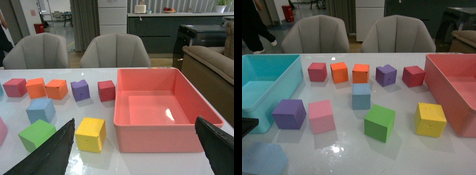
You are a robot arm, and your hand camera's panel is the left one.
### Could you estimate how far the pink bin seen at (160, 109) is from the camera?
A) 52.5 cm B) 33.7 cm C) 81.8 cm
A

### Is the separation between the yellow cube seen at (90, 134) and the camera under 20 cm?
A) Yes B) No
B

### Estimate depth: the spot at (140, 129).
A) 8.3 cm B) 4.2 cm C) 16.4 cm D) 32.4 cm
D

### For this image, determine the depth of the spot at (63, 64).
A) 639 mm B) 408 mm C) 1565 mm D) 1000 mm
D

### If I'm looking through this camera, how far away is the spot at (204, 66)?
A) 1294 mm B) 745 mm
A

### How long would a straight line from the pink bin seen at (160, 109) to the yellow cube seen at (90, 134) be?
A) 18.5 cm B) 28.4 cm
B

